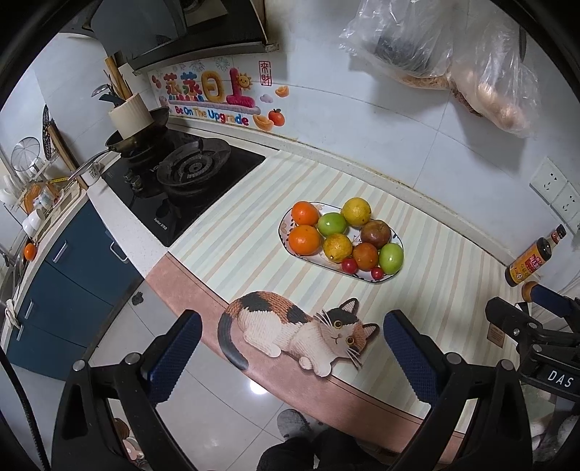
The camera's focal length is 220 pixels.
**Question:** In this image, is the orange at pixel (303, 237) narrower than 3.1 centimetres?
**Answer:** no

